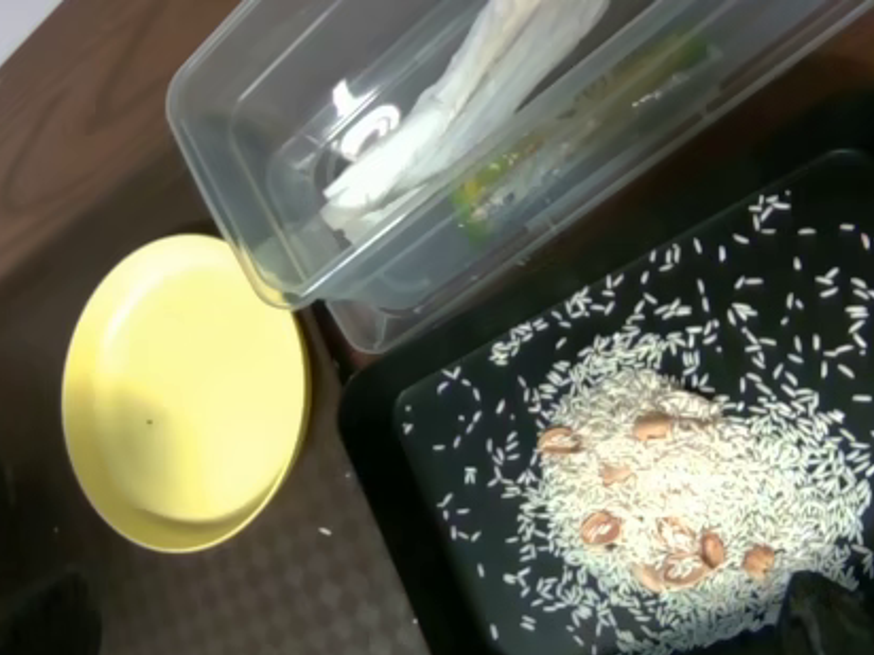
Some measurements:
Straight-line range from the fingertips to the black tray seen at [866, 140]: 28.4 cm.
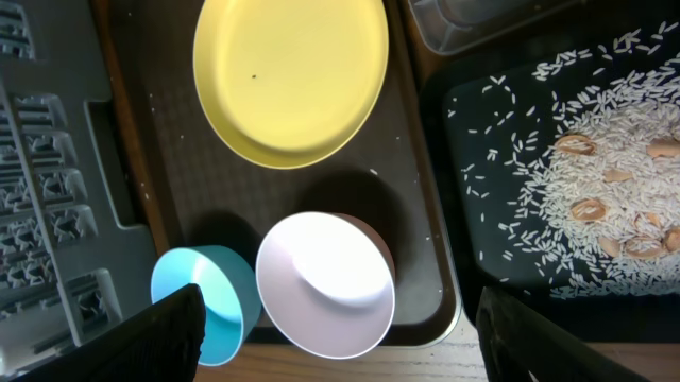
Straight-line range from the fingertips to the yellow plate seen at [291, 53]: 25.5 cm.
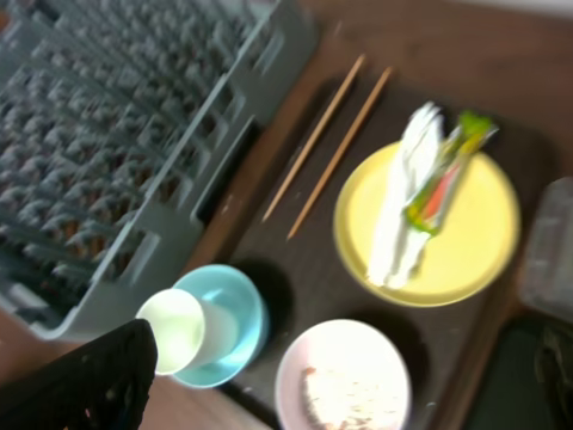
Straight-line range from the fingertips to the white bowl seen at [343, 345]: 29.8 cm.
